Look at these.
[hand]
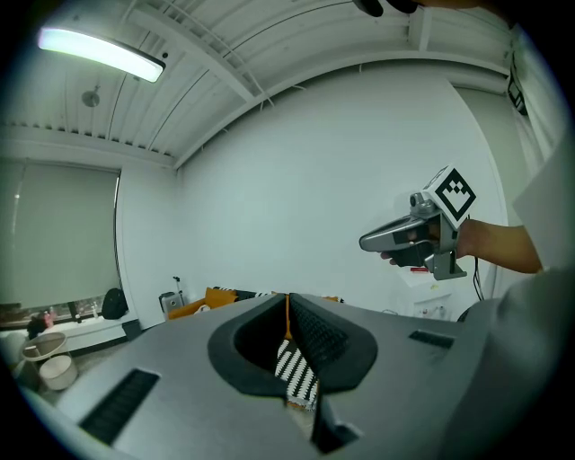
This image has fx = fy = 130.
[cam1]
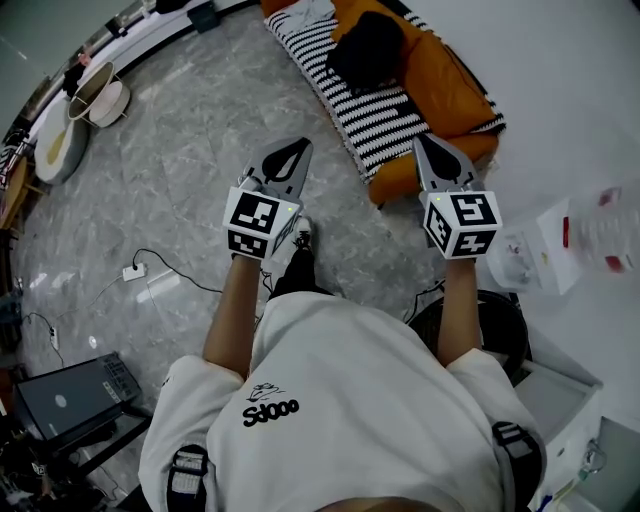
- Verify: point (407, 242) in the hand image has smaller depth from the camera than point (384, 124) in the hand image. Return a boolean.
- True
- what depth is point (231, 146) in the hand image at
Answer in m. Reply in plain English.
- The distance between the camera and point (231, 146) in the hand image comes out to 1.83 meters.
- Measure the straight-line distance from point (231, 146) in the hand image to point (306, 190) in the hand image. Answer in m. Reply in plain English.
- A string stretched from point (231, 146) in the hand image to point (306, 190) in the hand image would measure 1.46 meters.
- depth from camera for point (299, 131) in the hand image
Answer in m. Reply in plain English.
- The distance between the lens and point (299, 131) in the hand image is 1.37 meters.
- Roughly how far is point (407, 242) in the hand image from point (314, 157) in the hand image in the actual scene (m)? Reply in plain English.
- Straight-line distance, point (407, 242) in the hand image to point (314, 157) in the hand image: 1.37 meters.
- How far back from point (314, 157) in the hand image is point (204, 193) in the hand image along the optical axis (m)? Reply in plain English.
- Point (204, 193) in the hand image is farther from the camera than point (314, 157) in the hand image by 0.76 meters.
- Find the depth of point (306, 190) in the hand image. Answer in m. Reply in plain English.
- Measured from the camera, point (306, 190) in the hand image is 1.33 meters away.
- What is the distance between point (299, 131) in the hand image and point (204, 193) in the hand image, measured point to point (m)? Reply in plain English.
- Going straight from point (299, 131) in the hand image to point (204, 193) in the hand image covers 1.78 meters.
